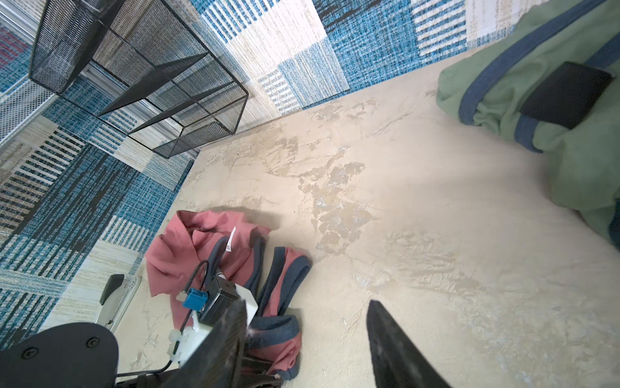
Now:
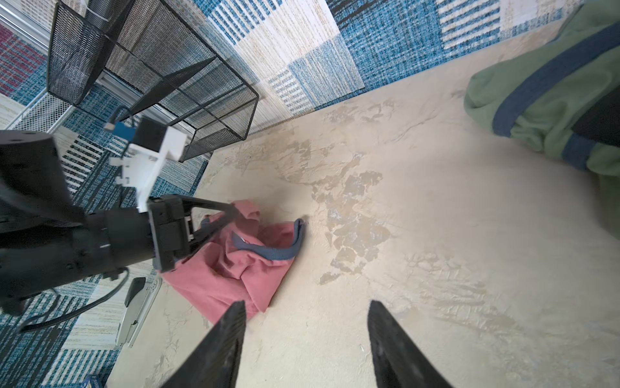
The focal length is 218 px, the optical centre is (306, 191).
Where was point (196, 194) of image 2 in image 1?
[180, 192]
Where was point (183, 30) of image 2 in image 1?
[176, 26]
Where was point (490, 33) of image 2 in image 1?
[459, 42]
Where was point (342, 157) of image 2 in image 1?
[328, 151]
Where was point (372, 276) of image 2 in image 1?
[354, 255]
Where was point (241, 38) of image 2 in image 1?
[233, 37]
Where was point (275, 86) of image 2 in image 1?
[265, 85]
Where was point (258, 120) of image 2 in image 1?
[246, 119]
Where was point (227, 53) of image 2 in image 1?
[219, 51]
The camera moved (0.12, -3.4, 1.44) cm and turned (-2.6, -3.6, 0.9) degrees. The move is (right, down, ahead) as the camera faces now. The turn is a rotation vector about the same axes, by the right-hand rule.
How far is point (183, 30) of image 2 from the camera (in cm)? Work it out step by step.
Same point in image 1: (176, 26)
Lens distortion: small, but non-square pixels can throw off triangulation
Estimated depth ≈ 44.0 cm
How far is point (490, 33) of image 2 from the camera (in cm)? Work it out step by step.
Same point in image 1: (459, 42)
Lens distortion: small, but non-square pixels can throw off triangulation
Estimated depth ≈ 32.5 cm
